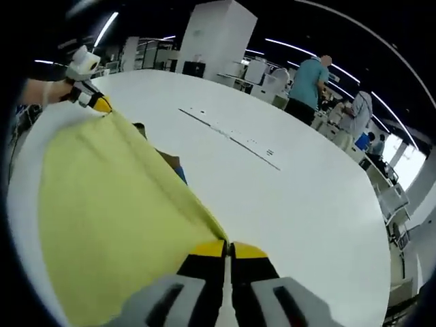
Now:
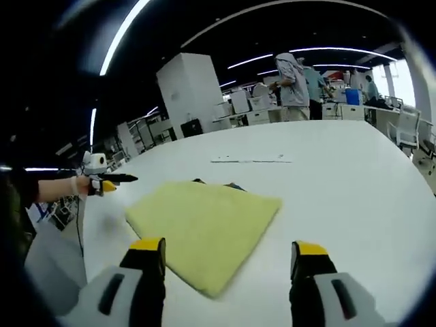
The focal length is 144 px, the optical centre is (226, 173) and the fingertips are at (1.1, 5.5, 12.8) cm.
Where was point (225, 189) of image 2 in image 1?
[159, 163]
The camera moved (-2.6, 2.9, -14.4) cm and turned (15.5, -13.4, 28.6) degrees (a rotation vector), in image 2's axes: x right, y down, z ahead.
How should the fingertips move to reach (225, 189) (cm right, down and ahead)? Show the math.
Same point in image 1: (159, 163)
Lens distortion: small
With the camera's turn undone = (159, 163) rotated by (-15.5, 13.4, -28.6) degrees = (206, 225)
Shift in y = 225 - 189 = 36 px
Pixels from centre = 225 - 173 = 52 px
Depth = (focal length · move down - pixels from centre · move ahead) / shift = (144 · 2.9 - 52 · (-14.4)) / 36 = (417.6 - (-748.8)) / 36 = 1166.4 / 36 = 32.4 cm
Right of the camera ≈ -0.1 cm
Down from the camera ≈ 3.5 cm
Offset = (right, down, depth) - fingertips = (-0.1, 3.5, 32.4) - (1.1, 5.5, 12.8) = (-1.2, -2.0, 19.6) cm
Between the fingers? no
